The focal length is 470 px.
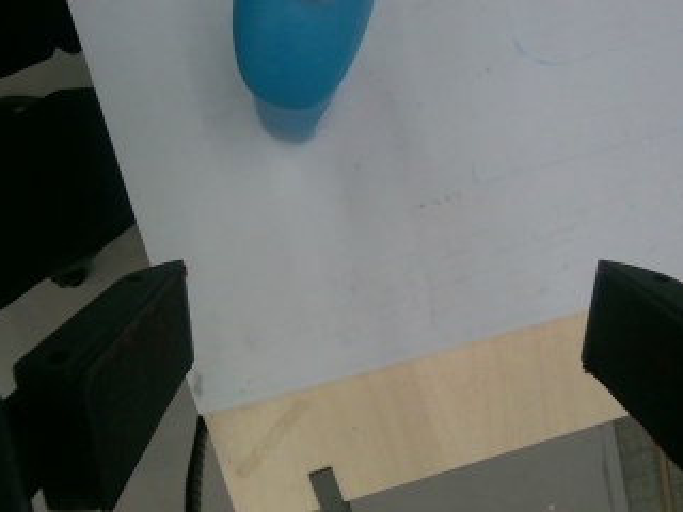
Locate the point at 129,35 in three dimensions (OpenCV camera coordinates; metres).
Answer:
(-0.146, -0.152, 0.318)

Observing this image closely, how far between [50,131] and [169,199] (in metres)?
0.203

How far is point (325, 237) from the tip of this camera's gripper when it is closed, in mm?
242

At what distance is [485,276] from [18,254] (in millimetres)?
439

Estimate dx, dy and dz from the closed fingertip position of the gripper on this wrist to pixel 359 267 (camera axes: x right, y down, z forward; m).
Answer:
(0.005, 0.003, 0.246)

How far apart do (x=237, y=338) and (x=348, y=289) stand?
9.3 centimetres

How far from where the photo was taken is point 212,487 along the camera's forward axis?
3.669 ft

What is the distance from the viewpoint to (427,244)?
0.361 meters

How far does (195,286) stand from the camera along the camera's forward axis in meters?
0.348

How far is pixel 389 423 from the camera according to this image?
383 mm

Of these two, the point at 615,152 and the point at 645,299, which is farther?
the point at 615,152

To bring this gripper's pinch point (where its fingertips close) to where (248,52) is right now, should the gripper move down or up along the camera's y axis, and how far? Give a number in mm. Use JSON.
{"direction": "up", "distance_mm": 83}

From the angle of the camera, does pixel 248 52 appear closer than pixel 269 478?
Yes

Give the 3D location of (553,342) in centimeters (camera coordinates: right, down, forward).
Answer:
(17.7, 7.2, 38.5)

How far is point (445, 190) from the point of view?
35.6 cm

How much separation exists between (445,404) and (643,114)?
282 millimetres

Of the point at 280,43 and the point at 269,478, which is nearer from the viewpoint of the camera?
the point at 280,43

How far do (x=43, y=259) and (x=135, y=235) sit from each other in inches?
23.44

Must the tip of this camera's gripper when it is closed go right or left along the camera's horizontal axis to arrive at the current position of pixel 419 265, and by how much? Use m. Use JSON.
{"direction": "right", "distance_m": 0.052}

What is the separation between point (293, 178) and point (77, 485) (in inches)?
11.55

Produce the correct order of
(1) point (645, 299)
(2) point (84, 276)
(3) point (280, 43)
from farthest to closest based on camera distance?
(2) point (84, 276)
(3) point (280, 43)
(1) point (645, 299)

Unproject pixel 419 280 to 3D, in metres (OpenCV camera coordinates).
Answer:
(0.061, 0.019, 0.364)

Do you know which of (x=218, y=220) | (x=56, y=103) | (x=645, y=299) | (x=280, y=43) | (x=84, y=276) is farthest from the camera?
(x=84, y=276)

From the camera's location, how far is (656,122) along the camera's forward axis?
0.365 metres

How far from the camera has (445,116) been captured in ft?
1.140

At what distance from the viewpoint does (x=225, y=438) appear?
1.221 feet

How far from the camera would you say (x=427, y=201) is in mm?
356
